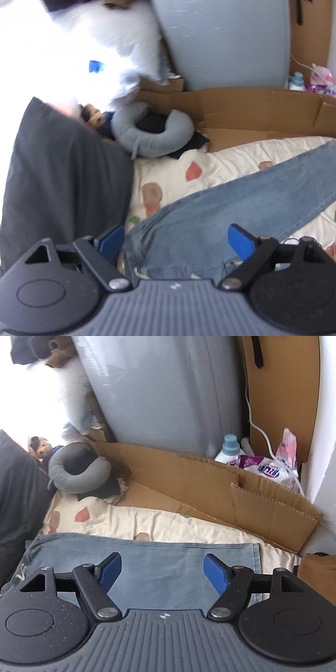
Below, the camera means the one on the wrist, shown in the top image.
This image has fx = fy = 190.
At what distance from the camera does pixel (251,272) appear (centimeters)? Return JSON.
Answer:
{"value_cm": 6.0}
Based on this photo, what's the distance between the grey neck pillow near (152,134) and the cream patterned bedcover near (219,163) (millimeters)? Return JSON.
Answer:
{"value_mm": 261}
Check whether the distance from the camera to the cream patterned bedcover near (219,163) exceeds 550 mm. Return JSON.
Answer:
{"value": true}
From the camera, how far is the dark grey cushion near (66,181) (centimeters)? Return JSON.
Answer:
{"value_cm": 45.9}
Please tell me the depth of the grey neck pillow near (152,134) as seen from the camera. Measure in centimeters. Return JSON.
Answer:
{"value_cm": 65.3}
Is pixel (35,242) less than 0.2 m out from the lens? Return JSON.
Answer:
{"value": false}
